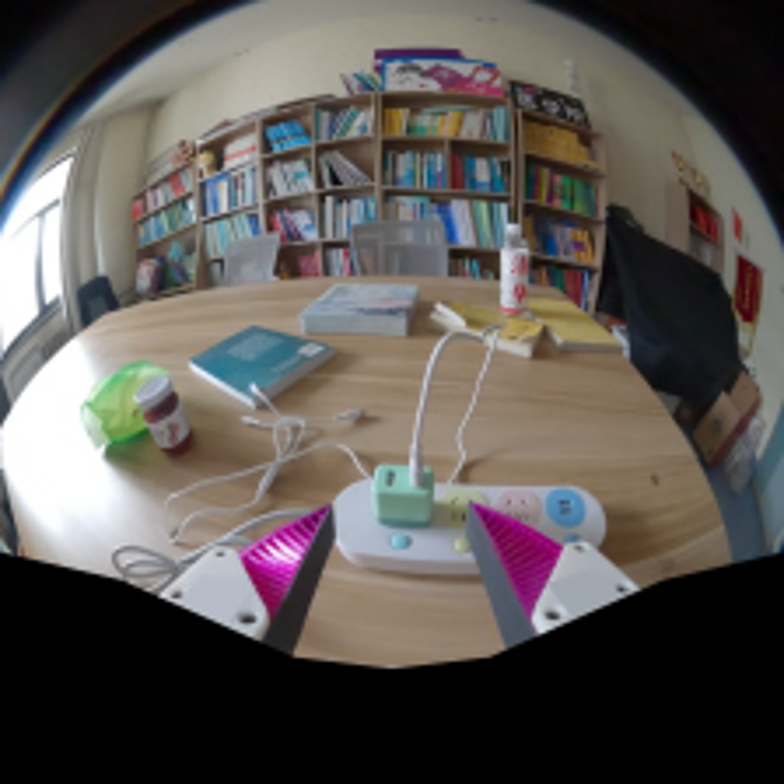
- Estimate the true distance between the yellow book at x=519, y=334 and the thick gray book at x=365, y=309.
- 28.8 cm
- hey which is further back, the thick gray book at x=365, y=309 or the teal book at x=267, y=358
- the thick gray book
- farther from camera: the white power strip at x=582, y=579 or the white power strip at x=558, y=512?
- the white power strip at x=558, y=512
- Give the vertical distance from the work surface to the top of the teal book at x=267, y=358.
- 2.1 cm
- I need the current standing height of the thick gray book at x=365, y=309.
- 4.7 cm
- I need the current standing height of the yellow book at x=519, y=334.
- 4.4 cm
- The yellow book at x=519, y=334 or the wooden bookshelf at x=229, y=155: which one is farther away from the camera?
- the wooden bookshelf
